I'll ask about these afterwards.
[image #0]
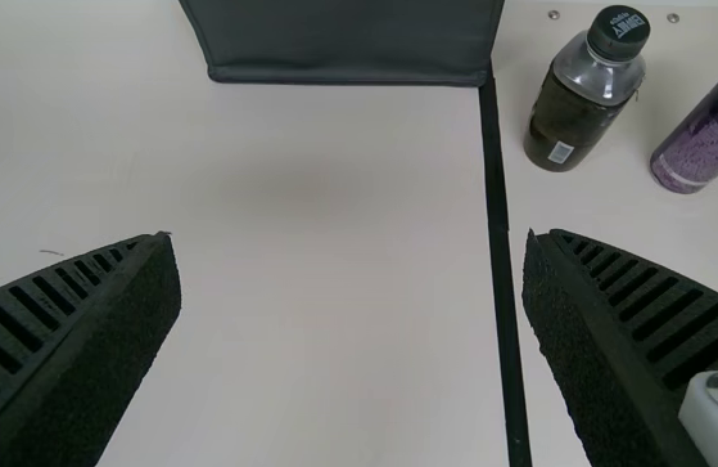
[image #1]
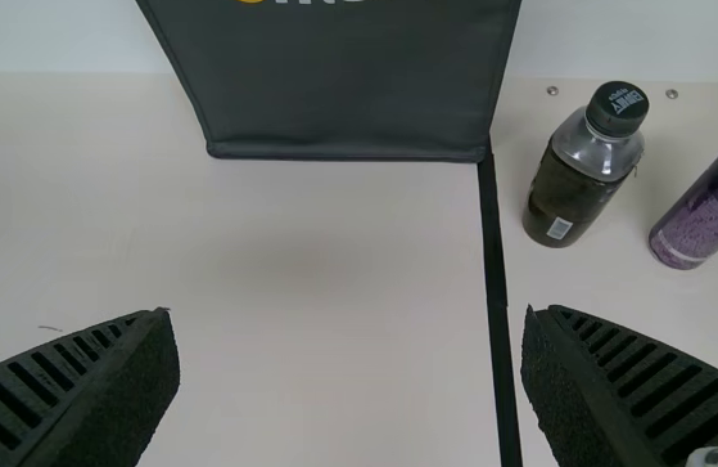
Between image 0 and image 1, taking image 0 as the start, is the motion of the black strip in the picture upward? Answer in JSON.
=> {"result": "no"}
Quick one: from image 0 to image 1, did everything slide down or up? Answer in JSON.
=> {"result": "down"}
